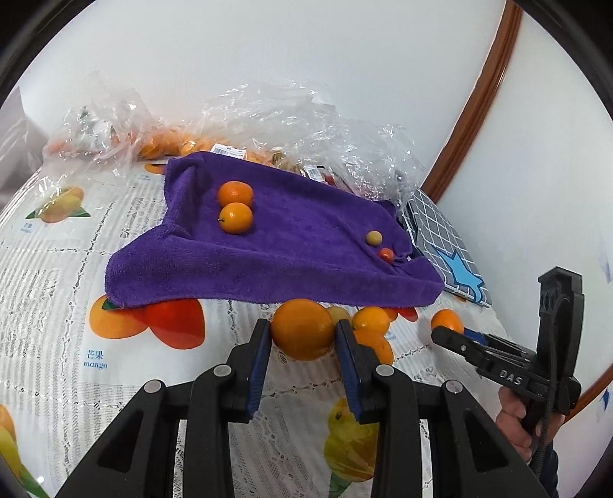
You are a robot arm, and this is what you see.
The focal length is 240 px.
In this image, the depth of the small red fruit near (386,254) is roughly 30.1cm.
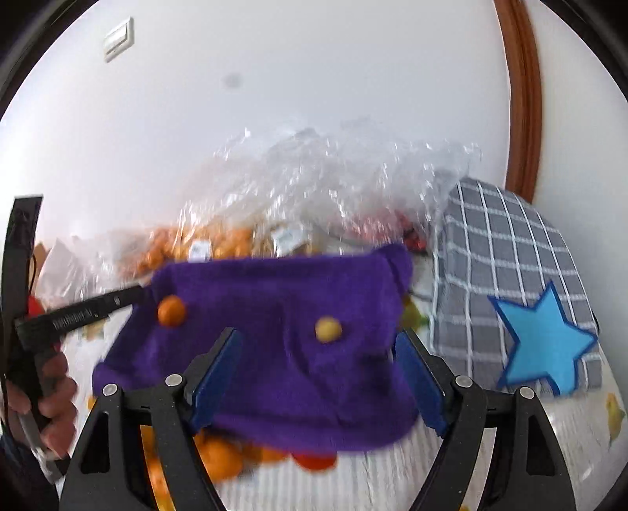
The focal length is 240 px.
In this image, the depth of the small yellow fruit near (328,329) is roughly 22.9cm.
